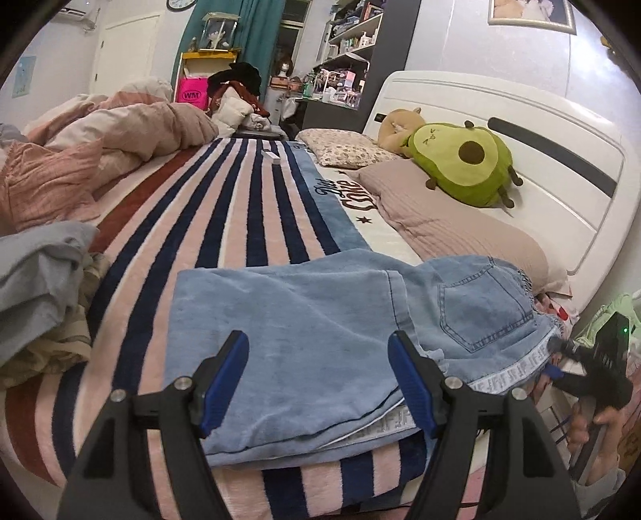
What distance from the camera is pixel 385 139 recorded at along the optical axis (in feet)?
3.369

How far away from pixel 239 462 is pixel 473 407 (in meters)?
0.147

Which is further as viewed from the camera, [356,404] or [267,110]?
[267,110]

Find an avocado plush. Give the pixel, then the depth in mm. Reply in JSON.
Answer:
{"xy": [464, 164], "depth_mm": 581}

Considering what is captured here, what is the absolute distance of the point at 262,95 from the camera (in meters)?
2.247

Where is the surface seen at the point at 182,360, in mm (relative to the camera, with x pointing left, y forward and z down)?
(106, 159, 71)

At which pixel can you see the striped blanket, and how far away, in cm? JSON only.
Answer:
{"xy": [224, 223], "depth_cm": 42.7}

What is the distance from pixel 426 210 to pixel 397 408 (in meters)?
0.458

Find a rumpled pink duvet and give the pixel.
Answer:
(100, 152)

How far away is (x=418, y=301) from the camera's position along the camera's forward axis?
29.3cm

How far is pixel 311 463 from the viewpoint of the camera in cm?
14.8

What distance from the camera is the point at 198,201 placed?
1.584 feet

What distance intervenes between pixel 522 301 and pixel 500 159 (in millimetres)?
536

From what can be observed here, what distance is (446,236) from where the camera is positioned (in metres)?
0.431

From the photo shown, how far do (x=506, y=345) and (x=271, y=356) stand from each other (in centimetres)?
27.7

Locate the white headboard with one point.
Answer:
(561, 159)

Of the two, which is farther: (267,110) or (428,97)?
(267,110)

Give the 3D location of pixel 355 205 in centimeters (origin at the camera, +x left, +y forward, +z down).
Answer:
(-9.6, 61.7, -16.4)

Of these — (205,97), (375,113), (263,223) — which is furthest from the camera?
(205,97)

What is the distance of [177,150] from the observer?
0.799 m

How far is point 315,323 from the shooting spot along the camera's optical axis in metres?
0.228
